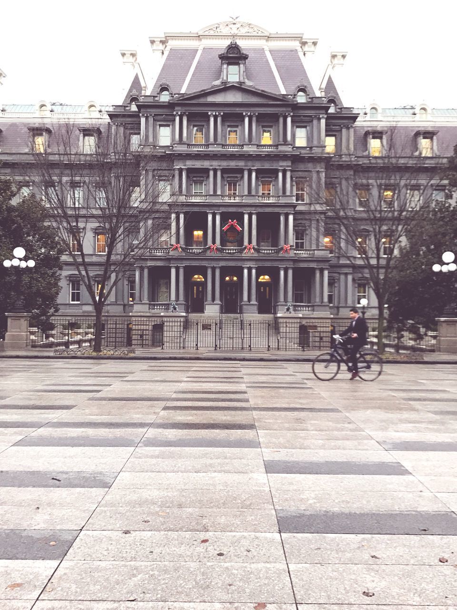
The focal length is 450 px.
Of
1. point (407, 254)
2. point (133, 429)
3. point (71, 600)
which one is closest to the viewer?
point (71, 600)

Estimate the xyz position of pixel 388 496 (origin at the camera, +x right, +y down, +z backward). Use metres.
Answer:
(1.60, 1.92, -4.50)

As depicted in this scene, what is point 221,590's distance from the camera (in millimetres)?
2900

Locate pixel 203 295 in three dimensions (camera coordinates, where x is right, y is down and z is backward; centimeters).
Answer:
(-259, -96, -4659)

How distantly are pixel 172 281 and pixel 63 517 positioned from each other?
39606mm

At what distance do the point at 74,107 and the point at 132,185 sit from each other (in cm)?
4326

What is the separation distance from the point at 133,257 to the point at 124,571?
2226 centimetres

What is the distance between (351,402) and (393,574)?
6657mm

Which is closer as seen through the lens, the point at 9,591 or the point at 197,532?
the point at 9,591

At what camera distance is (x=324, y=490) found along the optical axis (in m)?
4.66

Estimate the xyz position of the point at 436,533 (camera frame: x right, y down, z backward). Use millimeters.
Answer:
(1725, 1891, -3732)

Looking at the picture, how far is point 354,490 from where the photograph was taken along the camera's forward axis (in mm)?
4664

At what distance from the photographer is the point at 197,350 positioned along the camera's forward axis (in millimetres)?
24844

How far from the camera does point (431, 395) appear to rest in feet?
35.6

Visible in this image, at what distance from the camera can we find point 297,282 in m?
46.8

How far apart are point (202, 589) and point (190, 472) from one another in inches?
88.9

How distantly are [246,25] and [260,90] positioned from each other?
12.1m

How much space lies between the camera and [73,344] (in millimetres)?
28875

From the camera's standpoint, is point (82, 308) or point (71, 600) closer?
point (71, 600)

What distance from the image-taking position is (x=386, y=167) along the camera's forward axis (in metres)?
21.7

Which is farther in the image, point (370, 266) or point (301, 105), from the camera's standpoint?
point (301, 105)

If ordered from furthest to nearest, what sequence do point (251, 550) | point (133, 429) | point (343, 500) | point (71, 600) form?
point (133, 429) → point (343, 500) → point (251, 550) → point (71, 600)

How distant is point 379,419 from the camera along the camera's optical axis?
7926mm
